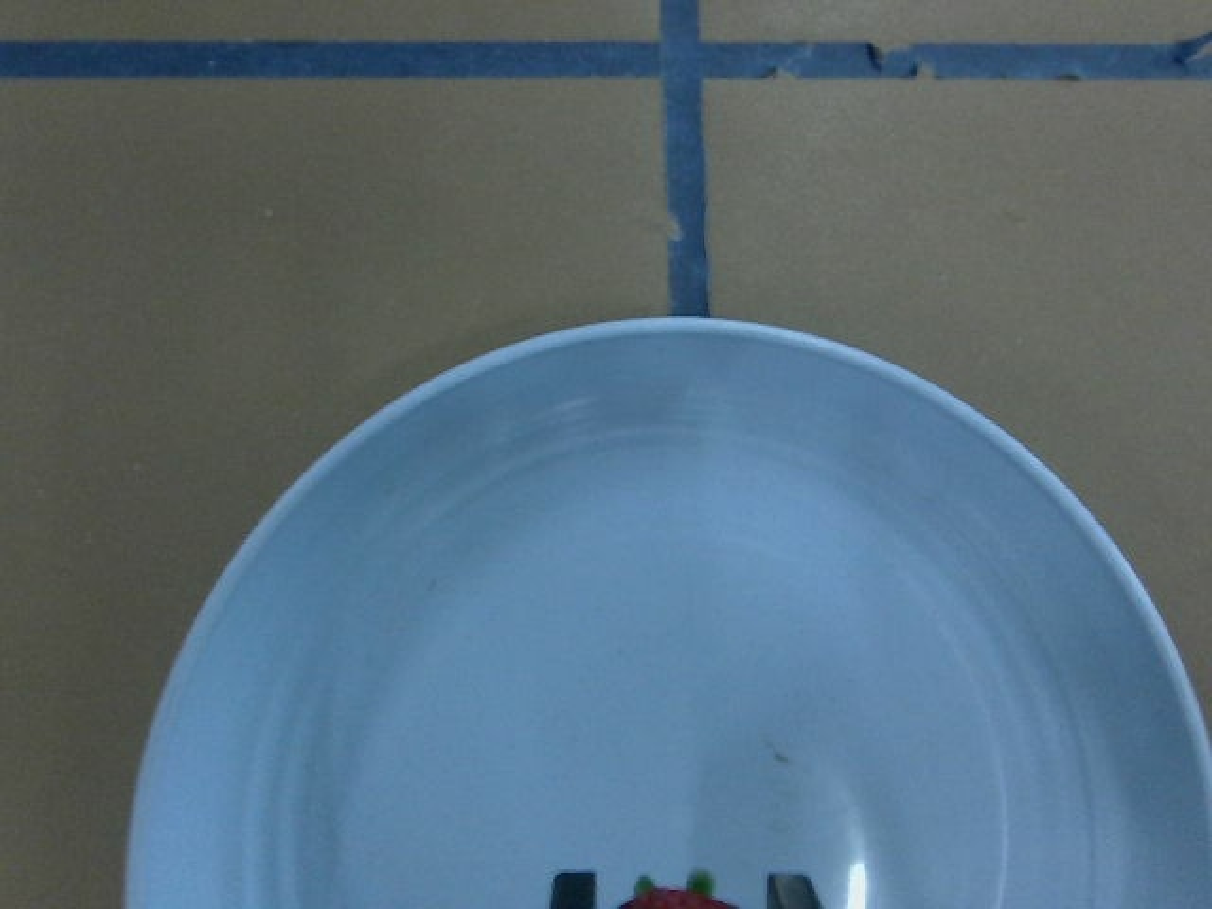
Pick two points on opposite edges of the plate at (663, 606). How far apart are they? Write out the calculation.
Physical span ≈ 18.3 cm
Edge pixels: (199, 613), (1158, 613)
Span in pixels = 1158 − 199 = 959 px
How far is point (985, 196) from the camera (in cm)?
21.1
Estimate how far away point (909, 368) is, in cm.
20.3
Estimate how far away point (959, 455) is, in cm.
18.1
